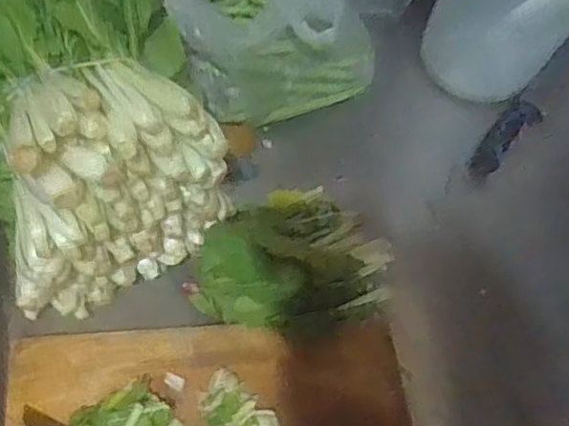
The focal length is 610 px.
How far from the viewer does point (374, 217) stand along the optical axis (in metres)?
0.732

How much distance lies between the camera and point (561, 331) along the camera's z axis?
64.7 centimetres

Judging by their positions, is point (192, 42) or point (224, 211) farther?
point (192, 42)

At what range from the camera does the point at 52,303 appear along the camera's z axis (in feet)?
1.701

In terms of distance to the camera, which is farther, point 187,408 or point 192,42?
point 192,42

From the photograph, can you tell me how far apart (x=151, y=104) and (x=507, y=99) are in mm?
489

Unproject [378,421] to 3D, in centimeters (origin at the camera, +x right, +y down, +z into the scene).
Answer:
(7.8, 17.6, 51.3)

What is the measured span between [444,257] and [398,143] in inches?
6.87

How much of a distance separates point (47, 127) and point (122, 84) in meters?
0.079

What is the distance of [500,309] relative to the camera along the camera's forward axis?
647 mm

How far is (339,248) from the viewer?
0.568m

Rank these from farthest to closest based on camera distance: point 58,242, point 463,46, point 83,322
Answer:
point 463,46 > point 83,322 > point 58,242

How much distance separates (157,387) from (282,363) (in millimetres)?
110

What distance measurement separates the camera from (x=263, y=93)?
0.659 metres

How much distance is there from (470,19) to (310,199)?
0.274 m

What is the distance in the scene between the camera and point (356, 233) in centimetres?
59.7

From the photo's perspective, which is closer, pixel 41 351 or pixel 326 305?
pixel 41 351

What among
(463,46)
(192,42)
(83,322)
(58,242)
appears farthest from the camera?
(463,46)

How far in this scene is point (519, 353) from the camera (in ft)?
2.032

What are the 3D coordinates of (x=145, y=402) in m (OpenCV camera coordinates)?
(-0.111, 0.153, 0.473)

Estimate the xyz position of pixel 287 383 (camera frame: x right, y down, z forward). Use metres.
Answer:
(0.002, 0.146, 0.517)

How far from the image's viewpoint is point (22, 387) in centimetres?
47.2
